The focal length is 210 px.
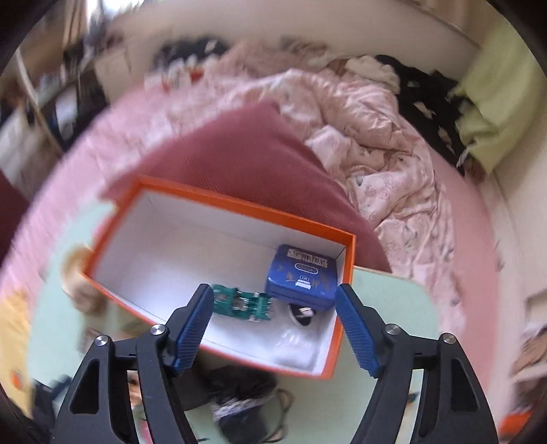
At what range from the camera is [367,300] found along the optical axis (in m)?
0.22

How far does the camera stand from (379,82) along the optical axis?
0.61m

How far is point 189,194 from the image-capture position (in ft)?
0.65

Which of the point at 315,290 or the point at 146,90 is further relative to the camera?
the point at 146,90

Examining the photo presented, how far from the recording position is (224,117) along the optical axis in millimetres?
289

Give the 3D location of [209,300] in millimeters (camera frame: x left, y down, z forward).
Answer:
(33, 35, 100)

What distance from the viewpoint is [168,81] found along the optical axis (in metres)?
0.71

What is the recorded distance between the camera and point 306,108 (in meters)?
0.42

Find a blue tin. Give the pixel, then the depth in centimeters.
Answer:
[303, 277], 18.6 centimeters

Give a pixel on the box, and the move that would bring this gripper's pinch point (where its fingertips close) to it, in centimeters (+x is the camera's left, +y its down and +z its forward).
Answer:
[113, 222], offset (17.2, -4.6, 4.8)

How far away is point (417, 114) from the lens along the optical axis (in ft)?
2.21

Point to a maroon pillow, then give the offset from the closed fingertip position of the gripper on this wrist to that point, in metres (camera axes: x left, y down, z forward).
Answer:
[246,161], offset (0.035, -0.124, 0.120)

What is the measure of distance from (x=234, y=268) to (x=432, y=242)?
46.4 centimetres

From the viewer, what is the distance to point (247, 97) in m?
0.42

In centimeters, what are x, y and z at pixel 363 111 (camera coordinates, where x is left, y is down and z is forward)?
(-22.5, -30.3, 43.3)

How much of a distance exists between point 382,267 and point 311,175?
0.16 meters

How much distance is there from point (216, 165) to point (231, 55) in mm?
919

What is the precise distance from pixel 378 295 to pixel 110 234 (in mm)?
312

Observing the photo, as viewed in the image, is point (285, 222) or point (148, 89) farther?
point (148, 89)

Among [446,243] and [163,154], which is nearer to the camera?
[163,154]
